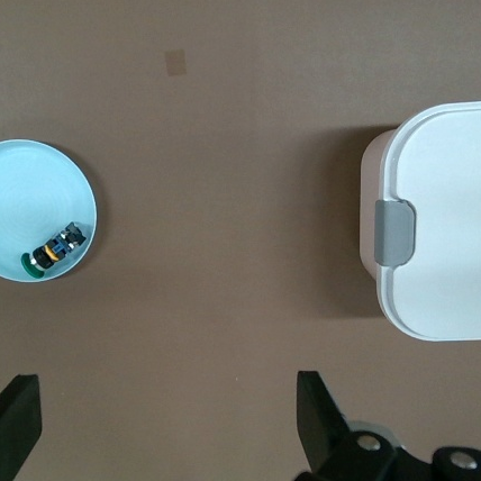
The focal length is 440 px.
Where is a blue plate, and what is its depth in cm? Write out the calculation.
Position in the image: (19, 189)
Endpoints: (24, 141), (24, 281)
Apparent size = 281 - 141 = 140 px
Real size ~ 18.3 cm
Distance from the camera = focal length * real size / apparent size = 440 * 18.3 / 140 = 57.5 cm
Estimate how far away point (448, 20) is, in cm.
52.4
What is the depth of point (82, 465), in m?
0.640
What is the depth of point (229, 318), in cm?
59.6
